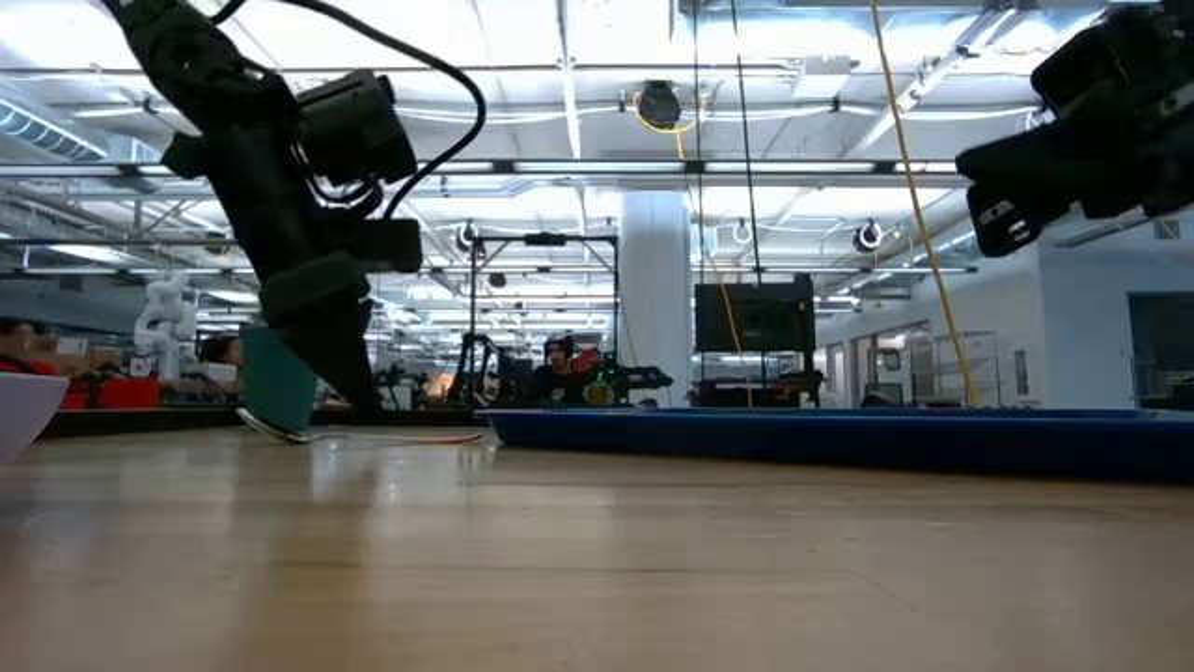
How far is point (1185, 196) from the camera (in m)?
0.344
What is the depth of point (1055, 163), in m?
0.332
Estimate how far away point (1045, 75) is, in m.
0.387
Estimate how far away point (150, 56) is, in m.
0.384
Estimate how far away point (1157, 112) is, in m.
0.311
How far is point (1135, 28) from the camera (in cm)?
33.9
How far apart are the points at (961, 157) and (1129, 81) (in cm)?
10.7
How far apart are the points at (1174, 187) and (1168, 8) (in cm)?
9.7
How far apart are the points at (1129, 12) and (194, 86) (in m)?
0.558
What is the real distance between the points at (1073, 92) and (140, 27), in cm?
58.6
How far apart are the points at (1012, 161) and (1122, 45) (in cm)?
9.9
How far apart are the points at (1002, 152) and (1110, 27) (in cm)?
10.4
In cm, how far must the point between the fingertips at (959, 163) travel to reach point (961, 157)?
0.4
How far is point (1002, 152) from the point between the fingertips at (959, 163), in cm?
2.1
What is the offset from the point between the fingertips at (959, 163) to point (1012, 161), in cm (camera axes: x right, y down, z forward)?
2.3, 0.2, -1.0
